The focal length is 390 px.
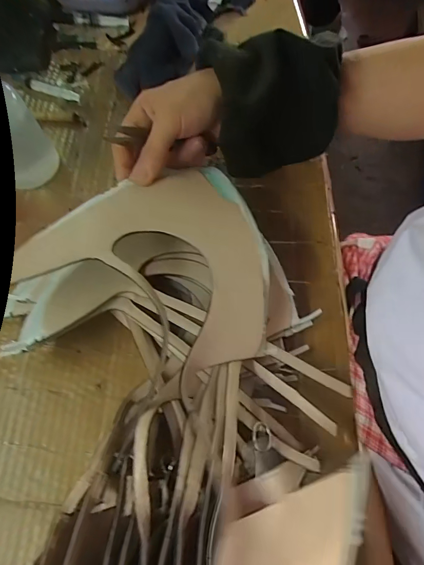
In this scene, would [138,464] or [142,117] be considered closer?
[138,464]

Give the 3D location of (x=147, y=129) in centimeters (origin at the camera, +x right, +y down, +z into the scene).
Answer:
(-5.4, -12.8, 32.8)

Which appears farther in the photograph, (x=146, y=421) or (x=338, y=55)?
(x=338, y=55)

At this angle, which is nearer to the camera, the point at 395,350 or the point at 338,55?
the point at 395,350

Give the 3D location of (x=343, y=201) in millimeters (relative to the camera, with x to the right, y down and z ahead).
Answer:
(431, -266, 1290)

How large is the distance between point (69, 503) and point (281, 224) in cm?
29.5

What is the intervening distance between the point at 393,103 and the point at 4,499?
1.444ft

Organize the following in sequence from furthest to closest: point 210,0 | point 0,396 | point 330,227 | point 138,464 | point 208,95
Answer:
point 210,0
point 330,227
point 0,396
point 208,95
point 138,464

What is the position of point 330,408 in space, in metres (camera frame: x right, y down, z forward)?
(0.097, 0.103, 0.321)

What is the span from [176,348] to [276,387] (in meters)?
0.084

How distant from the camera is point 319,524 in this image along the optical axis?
0.222 metres

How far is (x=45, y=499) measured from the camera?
11.93 inches

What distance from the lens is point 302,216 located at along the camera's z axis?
399mm

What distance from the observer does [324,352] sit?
13.36 inches

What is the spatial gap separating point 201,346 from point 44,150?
29.7 cm

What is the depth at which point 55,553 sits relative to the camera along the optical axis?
242mm

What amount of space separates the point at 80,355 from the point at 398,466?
0.268 m

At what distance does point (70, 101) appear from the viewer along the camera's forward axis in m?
0.463

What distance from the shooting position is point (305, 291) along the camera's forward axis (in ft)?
1.200

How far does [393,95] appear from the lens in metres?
0.313

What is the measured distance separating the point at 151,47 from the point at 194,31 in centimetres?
5.9

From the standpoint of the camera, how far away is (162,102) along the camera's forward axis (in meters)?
0.317

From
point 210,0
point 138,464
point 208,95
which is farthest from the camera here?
point 210,0
